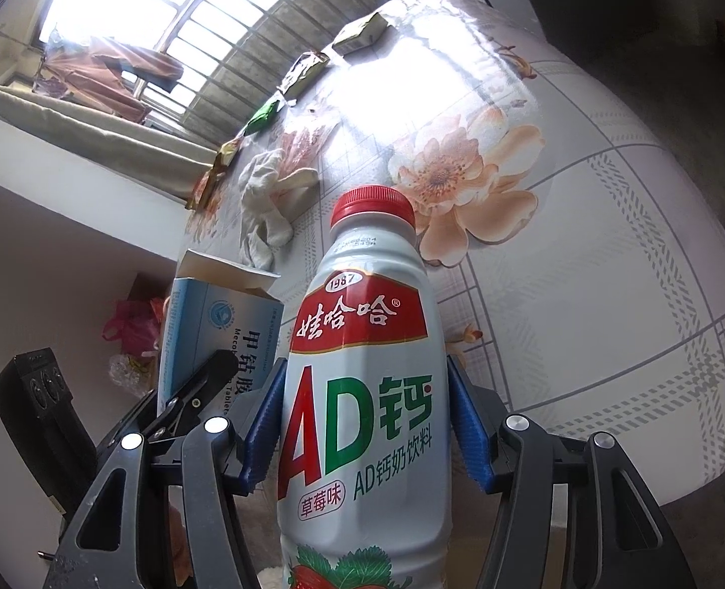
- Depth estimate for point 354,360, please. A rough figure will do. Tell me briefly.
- The depth of point 354,360 is 89 mm.
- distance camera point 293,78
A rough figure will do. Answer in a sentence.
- The distance between the camera and point 293,78 comes out to 420 mm.
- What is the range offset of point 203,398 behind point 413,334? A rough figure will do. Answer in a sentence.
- The distance from the camera to point 203,398 exceeds that to point 413,334 by 56 mm.
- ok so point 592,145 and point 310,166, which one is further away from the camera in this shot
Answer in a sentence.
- Of point 592,145 and point 310,166, the more distant from the viewpoint is point 310,166.
